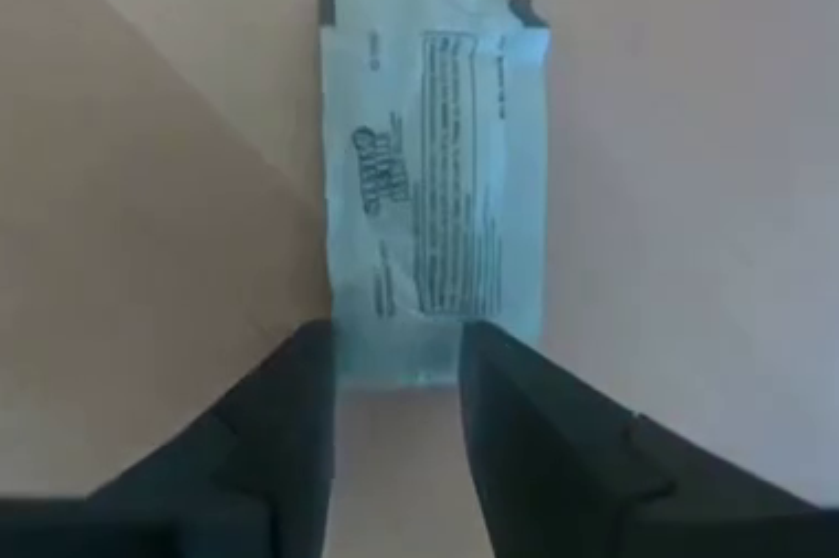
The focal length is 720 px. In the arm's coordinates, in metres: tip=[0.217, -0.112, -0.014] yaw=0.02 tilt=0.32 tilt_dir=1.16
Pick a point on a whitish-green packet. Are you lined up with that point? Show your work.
Whitish-green packet: at (431, 177)
Going straight down, the gripper lands at: (399, 363)
Offset right in the image ~ 0.004 m
Offset up in the image ~ 0.029 m
Image right, in the arm's axes = (cos(yaw), sin(yaw)) = (cos(0.02), sin(0.02)) = (1.000, 0.020)
Image up, in the arm's axes = (-sin(yaw), cos(yaw)) = (-0.020, 1.000)
Move = offset right * image right + offset up * image up = 0.004 * (1.000, 0.020) + 0.029 * (-0.020, 1.000) = (0.003, 0.029) m
New position = tip + move = (0.217, -0.112) + (0.003, 0.029) = (0.220, -0.083) m
Length of the move = sqrt(0.003**2 + 0.029**2) = 0.029 m
Lined up (within 0.02 m)? 0.029 >= 0.02, so no
